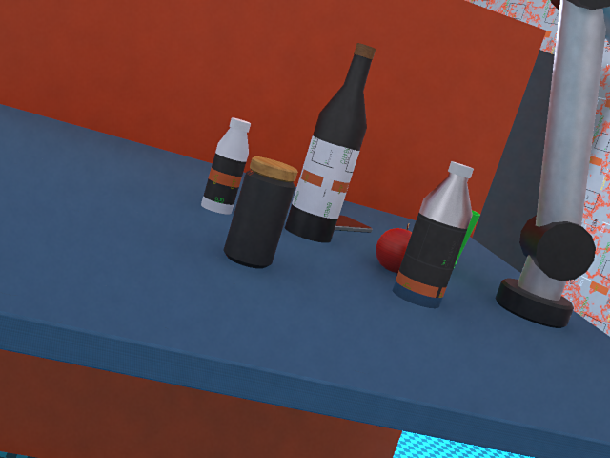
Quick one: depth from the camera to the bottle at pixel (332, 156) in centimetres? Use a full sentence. From the viewpoint of this photo, the bottle at pixel (332, 156) is 104.2 centimeters away.
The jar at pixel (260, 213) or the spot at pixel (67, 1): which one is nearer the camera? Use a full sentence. Of the jar at pixel (260, 213) and the spot at pixel (67, 1), the shallower in depth is the jar at pixel (260, 213).
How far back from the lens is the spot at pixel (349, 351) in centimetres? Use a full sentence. Along the camera's viewing axis, the spot at pixel (349, 351) is 65.8 centimeters out.
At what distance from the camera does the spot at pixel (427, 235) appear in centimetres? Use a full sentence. The distance from the camera to the spot at pixel (427, 235) is 87.8 centimeters.
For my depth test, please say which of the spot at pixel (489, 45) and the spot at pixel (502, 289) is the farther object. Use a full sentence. Checking the spot at pixel (489, 45) against the spot at pixel (502, 289), the farther from the camera turns out to be the spot at pixel (489, 45).
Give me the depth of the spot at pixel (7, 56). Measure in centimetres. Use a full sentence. The distance from the camera to the spot at pixel (7, 56) is 140.1 centimeters.
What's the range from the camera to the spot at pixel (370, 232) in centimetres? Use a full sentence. In this image, the depth of the spot at pixel (370, 232) is roughly 127.7 centimeters.
